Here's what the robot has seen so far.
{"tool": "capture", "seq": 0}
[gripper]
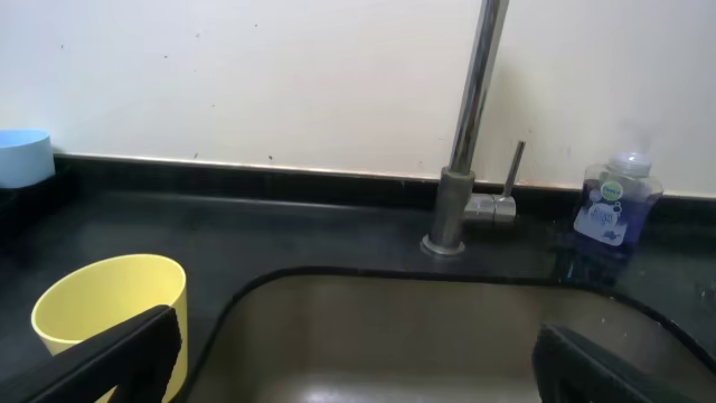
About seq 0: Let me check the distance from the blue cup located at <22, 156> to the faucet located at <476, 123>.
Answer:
The distance is about 48.8 cm.
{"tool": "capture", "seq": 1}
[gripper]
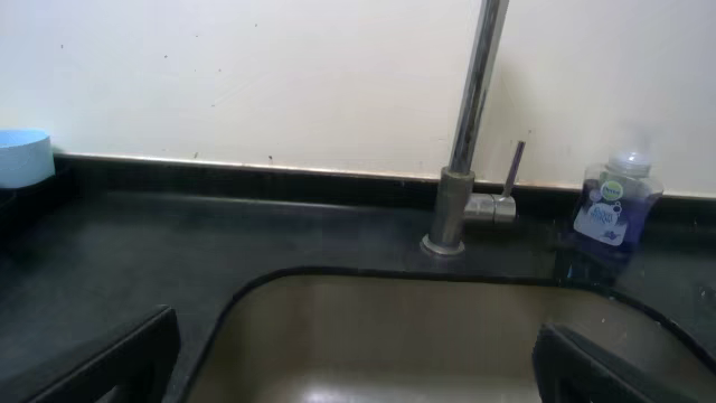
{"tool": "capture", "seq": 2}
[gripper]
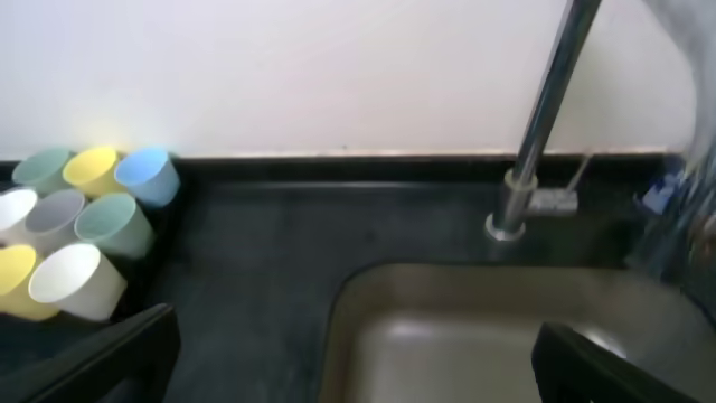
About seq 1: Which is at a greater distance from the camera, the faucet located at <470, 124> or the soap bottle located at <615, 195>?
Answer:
The soap bottle is further away.
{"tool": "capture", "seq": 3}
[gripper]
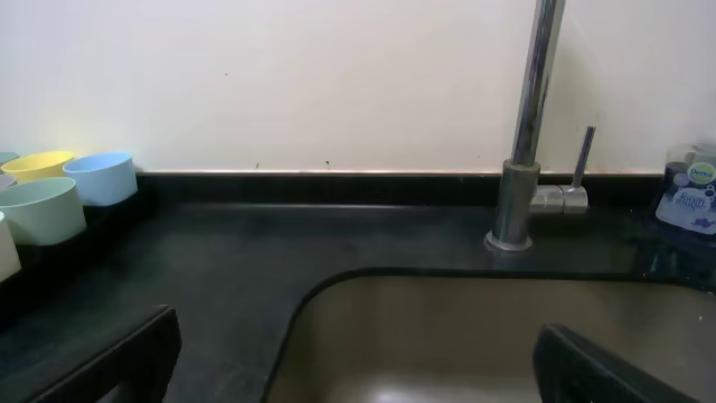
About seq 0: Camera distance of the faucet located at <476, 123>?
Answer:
It's 36.4 cm away.
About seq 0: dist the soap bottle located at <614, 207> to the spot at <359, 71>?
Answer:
Somewhere around 34.2 cm.
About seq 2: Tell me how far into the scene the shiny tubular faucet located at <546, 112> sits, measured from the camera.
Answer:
Roughly 34.2 cm from the viewpoint.
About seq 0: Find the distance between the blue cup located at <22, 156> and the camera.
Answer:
Looks like 40.0 cm.
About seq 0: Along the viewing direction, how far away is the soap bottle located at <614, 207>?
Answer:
42.9 cm or so.
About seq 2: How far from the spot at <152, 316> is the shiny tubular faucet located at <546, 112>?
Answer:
About 35.9 cm.
